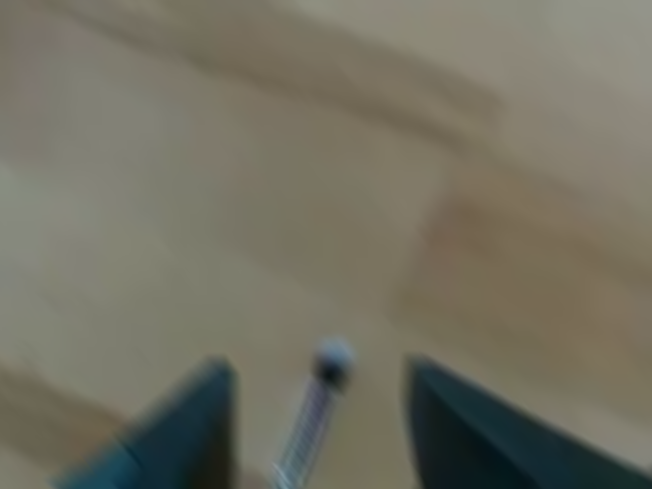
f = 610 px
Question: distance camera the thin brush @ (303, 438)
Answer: 14.6 centimeters

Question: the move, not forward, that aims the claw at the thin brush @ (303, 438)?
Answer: Left by 0.4 centimeters / down by 2.9 centimeters

